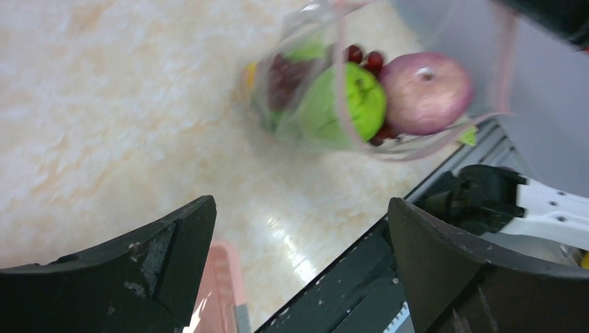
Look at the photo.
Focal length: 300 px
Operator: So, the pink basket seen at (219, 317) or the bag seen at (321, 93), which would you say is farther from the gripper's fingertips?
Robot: The pink basket
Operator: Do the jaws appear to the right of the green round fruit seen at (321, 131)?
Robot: Nope
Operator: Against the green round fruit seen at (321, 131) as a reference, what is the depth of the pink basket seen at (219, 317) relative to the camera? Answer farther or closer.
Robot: Farther
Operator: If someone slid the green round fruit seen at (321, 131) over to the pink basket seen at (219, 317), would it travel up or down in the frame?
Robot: Down
